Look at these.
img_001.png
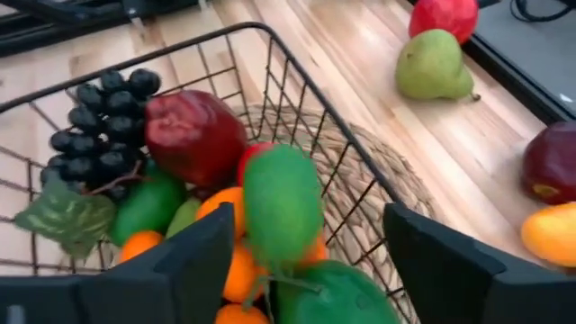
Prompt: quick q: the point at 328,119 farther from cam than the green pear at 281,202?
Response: yep

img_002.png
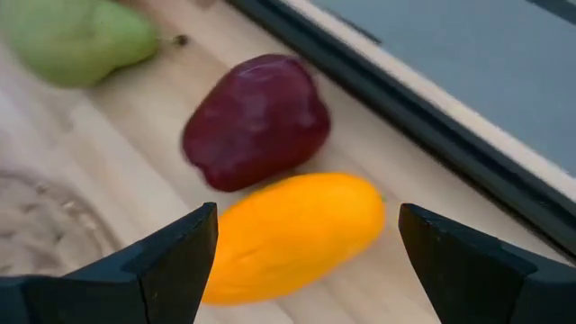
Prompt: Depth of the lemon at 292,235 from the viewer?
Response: approximately 13.3cm

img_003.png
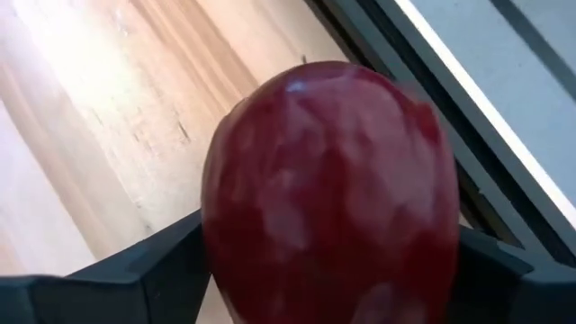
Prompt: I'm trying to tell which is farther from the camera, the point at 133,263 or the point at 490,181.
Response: the point at 490,181

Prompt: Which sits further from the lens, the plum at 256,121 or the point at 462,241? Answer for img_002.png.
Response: the plum at 256,121

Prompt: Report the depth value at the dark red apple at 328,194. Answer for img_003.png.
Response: approximately 5.7cm

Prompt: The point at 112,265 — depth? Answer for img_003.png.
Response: approximately 6.1cm

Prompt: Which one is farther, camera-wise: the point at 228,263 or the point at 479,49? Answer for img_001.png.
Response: the point at 479,49

